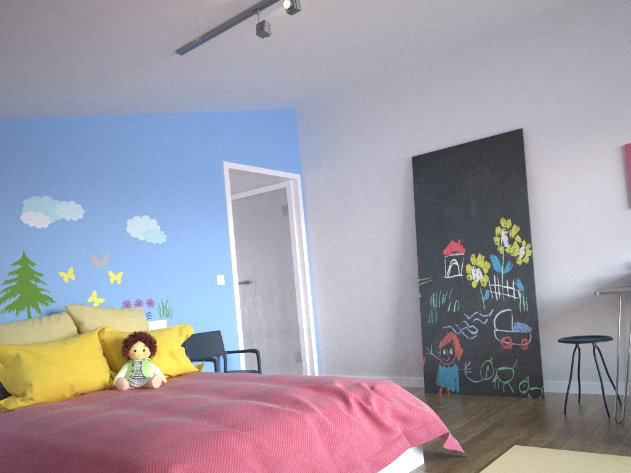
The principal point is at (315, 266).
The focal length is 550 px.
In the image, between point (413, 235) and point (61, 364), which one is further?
point (413, 235)

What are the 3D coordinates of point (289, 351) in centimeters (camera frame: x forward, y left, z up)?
(559, 26, -87)

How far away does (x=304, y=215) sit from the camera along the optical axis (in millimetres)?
5576

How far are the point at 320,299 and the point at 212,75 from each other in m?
2.59

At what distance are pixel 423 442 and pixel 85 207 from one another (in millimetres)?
2713

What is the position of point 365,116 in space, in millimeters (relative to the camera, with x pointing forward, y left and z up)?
(5109, -464, 1409)

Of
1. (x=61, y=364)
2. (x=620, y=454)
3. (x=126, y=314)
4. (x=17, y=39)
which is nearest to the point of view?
(x=17, y=39)

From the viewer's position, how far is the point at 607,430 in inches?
118

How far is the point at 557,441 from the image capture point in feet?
9.47

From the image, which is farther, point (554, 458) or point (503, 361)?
point (503, 361)

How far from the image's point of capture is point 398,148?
4.89 metres

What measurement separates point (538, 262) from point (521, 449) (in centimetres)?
178

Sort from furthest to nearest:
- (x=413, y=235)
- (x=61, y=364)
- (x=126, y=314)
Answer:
1. (x=413, y=235)
2. (x=126, y=314)
3. (x=61, y=364)

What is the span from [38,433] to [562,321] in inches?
137

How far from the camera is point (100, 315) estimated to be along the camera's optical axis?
3.42 m

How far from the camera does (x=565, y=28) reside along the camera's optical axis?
3992 mm

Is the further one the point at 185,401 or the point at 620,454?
the point at 620,454

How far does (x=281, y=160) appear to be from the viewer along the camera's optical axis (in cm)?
539

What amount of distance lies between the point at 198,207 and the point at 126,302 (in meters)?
1.04

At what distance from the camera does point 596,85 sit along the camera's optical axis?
3867 mm

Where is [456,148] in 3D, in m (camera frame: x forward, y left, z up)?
(4.50, -1.17, 0.97)

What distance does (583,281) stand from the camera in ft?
12.9

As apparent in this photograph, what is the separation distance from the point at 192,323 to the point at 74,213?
1234mm
